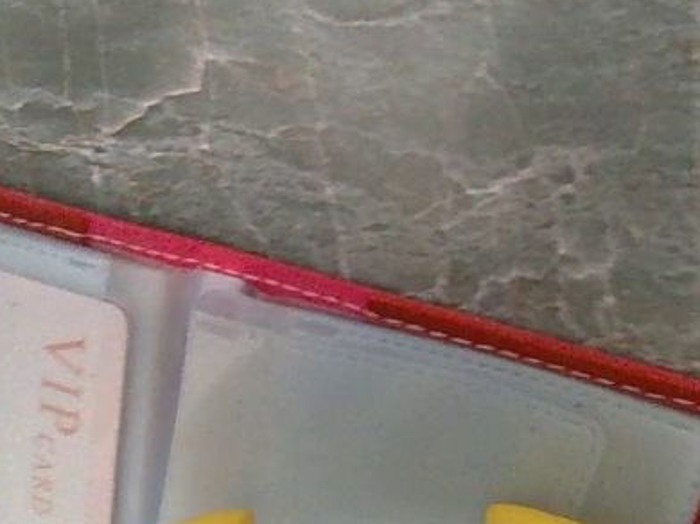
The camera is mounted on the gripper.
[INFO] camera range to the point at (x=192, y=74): 95 mm
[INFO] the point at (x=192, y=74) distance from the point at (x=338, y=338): 41 mm
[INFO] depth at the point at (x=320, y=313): 97 mm
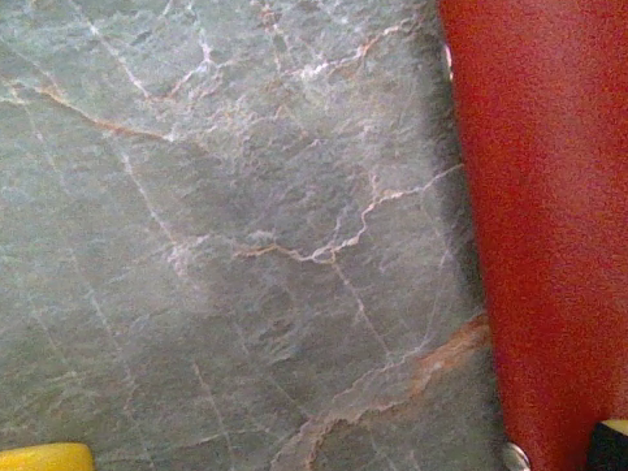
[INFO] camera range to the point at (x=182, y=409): 93 mm
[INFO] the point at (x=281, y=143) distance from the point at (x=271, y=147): 2 mm
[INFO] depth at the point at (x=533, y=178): 79 mm
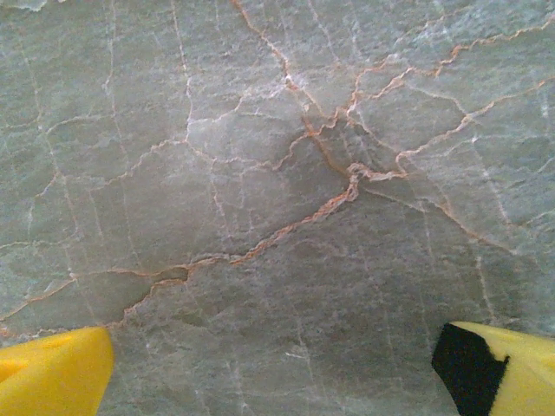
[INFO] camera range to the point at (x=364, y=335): 94 mm
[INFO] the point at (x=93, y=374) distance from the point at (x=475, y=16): 128 mm
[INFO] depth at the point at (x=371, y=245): 90 mm
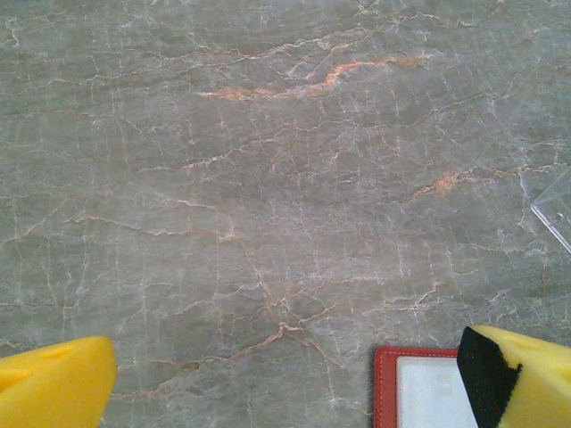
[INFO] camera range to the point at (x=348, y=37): 269 mm
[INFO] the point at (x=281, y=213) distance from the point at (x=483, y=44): 219 mm
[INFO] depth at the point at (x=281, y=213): 234 mm
